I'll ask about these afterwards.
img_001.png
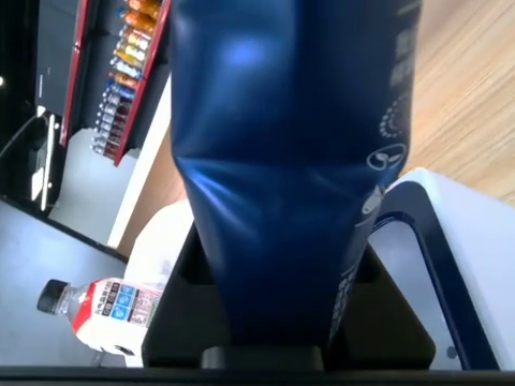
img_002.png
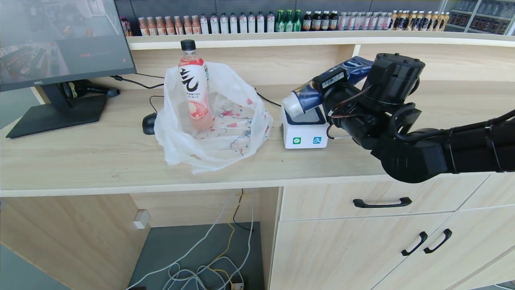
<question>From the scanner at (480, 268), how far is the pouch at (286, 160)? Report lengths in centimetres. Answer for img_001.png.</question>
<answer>~10.8 cm</answer>
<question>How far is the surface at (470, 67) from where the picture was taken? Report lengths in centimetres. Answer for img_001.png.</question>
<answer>~24.7 cm</answer>
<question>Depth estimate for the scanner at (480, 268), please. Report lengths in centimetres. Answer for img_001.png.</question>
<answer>~12.3 cm</answer>
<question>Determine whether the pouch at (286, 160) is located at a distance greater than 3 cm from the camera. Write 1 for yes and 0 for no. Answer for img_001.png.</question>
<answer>1</answer>
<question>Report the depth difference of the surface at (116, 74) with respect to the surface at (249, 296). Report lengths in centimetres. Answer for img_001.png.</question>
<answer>~201.3 cm</answer>
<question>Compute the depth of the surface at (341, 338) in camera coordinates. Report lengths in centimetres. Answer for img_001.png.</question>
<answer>~7.0 cm</answer>
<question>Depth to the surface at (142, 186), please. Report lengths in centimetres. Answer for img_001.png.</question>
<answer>~49.3 cm</answer>
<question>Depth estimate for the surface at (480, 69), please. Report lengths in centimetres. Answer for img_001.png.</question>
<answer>~23.8 cm</answer>
